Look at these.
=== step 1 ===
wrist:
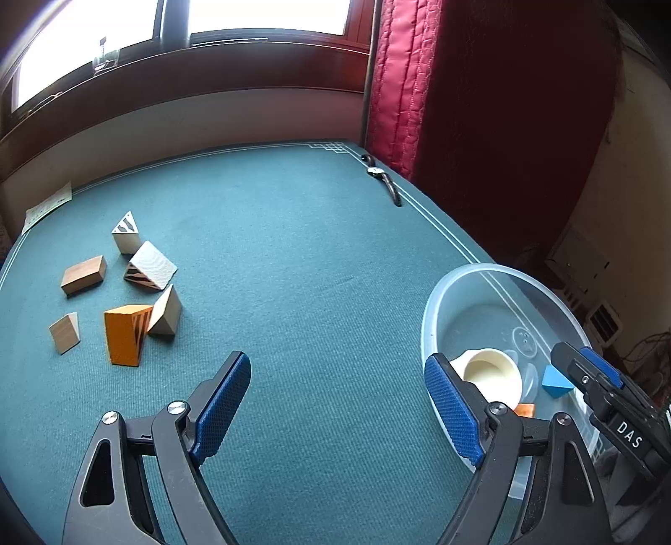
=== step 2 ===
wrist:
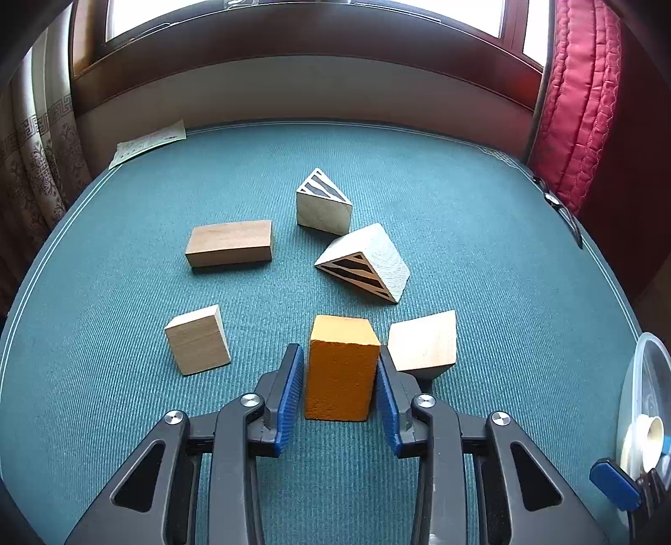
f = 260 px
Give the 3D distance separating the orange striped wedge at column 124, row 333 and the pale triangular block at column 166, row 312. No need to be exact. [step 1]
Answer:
41 mm.
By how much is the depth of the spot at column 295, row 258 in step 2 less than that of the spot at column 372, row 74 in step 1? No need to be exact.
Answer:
229 mm.
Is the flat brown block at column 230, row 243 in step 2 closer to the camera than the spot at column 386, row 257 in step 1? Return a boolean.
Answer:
True
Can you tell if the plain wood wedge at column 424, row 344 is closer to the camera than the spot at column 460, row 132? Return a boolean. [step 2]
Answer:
True
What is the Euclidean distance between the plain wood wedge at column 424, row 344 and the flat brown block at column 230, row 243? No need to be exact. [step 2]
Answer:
131 mm.
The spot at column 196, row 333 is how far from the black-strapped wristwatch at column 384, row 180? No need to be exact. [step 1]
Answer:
332 mm.
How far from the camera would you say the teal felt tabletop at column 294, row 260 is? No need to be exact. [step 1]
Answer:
244 mm.
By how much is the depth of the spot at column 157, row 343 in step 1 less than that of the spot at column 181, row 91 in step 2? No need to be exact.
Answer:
156 mm.
